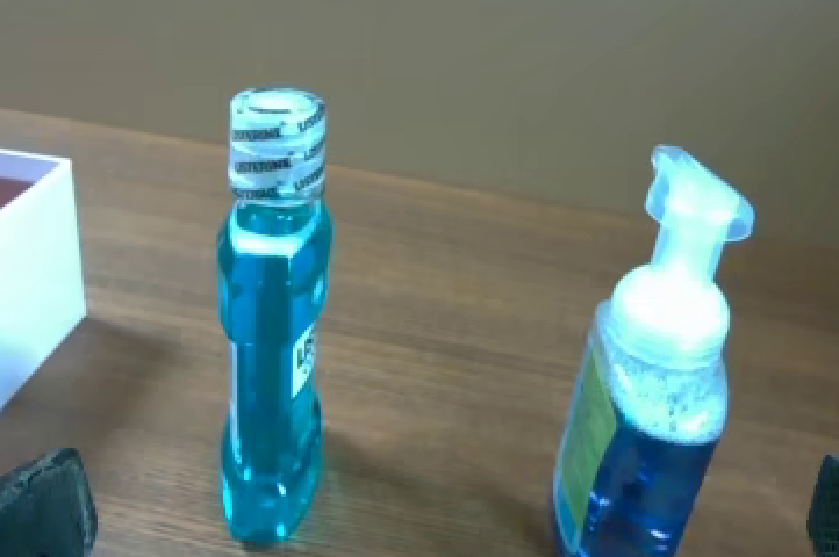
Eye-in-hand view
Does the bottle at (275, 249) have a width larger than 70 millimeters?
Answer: No.
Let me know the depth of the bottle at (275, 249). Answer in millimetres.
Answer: 242 millimeters.
